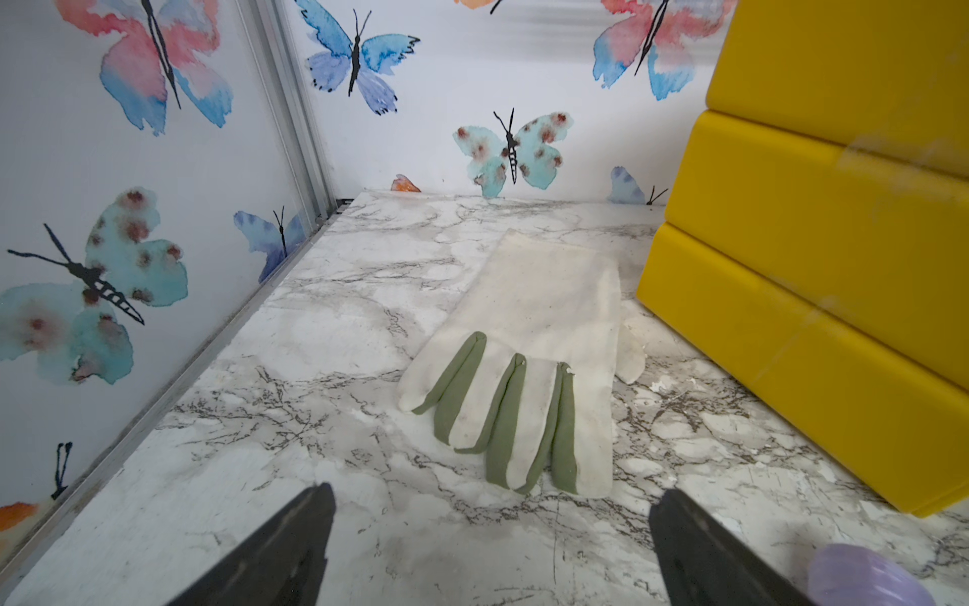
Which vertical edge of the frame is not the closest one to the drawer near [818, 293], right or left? left
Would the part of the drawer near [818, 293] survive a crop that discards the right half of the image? no
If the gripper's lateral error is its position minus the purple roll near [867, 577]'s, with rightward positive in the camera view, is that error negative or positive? negative
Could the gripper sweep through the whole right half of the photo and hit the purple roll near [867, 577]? yes
